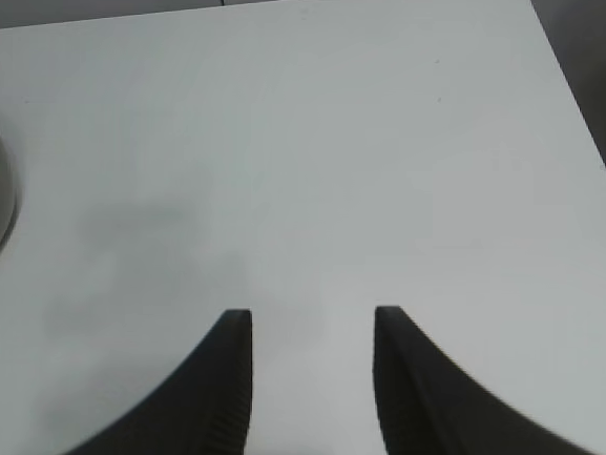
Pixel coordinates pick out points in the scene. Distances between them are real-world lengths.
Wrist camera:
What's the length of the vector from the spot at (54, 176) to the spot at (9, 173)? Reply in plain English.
4.2 centimetres
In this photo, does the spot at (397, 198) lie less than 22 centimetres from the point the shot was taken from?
No
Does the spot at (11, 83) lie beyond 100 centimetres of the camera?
No
